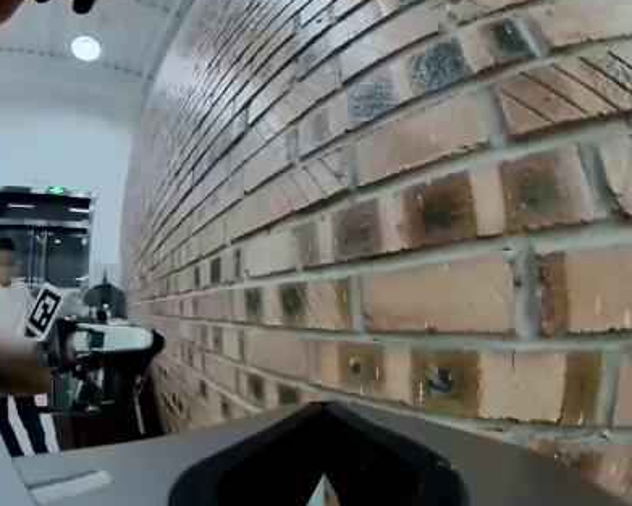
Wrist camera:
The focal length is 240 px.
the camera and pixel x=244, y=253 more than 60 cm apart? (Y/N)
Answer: N
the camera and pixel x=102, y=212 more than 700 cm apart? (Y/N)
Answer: N
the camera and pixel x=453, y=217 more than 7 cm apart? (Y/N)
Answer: Y
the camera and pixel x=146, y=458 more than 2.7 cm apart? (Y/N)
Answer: Y
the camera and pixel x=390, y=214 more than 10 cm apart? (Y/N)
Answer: Y
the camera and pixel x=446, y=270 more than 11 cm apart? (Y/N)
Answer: Y
